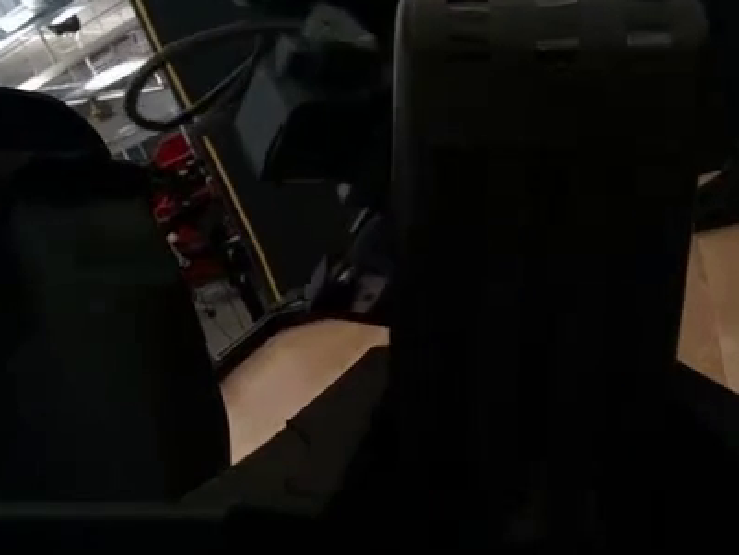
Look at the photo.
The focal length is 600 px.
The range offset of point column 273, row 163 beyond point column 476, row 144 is one hundred seventy millimetres.
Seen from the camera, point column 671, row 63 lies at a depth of sixty-six millimetres.
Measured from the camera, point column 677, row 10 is sixty-seven millimetres away.
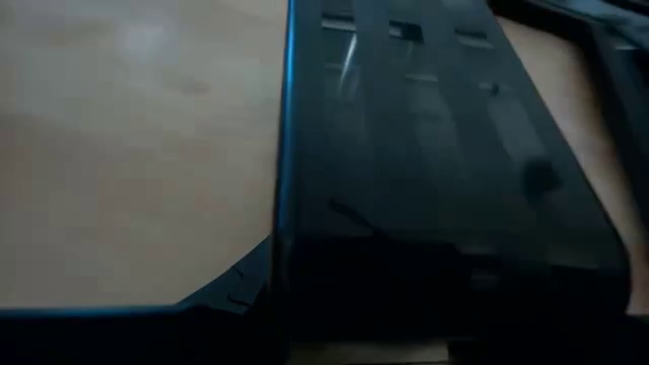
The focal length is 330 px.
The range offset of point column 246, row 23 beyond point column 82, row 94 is fifty-five millimetres.
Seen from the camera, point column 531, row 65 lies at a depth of two hundred sixteen millimetres.
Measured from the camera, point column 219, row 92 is one hundred seventy-four millimetres away.
